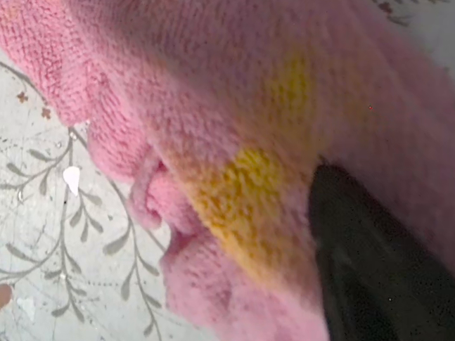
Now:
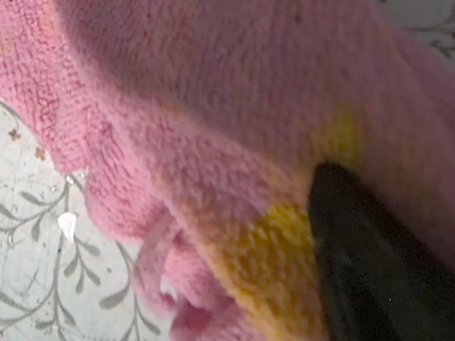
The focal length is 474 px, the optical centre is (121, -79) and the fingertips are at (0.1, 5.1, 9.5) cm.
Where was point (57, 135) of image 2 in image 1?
[61, 89]
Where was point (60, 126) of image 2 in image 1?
[64, 81]
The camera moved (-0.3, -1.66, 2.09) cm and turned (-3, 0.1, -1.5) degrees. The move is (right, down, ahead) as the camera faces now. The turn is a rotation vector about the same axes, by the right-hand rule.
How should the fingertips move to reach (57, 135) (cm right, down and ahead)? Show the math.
Match in image 1: (61, 89)
Lens distortion: small
Corrected for the turn = (61, 89) rotated by (3, -0.1, 1.5) degrees = (57, 60)
Shift in y = 60 - 135 = -75 px
Pixels from centre = 60 - (-79) = 139 px
Depth = (focal length × move down - pixels from centre × move ahead) / shift = (474 × (-1.66) - 139 × 2.09) / (-75) = (-786.84 - 290.51) / (-75) = -1077.35 / (-75) = 14.4 cm
Right of the camera ≈ -1.9 cm
Down from the camera ≈ 6.1 cm
From the fingertips = (right, down, depth) - fingertips = (-1.9, 6.1, 14.4) - (0.1, 5.1, 9.5) = (-2.0, 1.0, 4.9) cm
Between the fingers? no
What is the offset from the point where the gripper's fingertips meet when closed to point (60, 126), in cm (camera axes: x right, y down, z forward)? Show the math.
Match in image 1: (64, 81)
Lens distortion: small
Corrected for the turn = (64, 81) rotated by (3, -0.1, 1.5) degrees = (60, 52)
Shift in y = 52 - 126 = -74 px
Pixels from centre = 52 - (-79) = 131 px
Depth = (focal length × move down - pixels from centre × move ahead) / shift = (474 × (-1.66) - 131 × 2.09) / (-74) = (-786.84 - 273.79) / (-74) = -1060.63 / (-74) = 14.3 cm
Right of the camera ≈ -1.8 cm
Down from the camera ≈ 5.8 cm
From the fingertips = (right, down, depth) - fingertips = (-1.8, 5.8, 14.3) - (0.1, 5.1, 9.5) = (-1.9, 0.7, 4.8) cm
Between the fingers? no
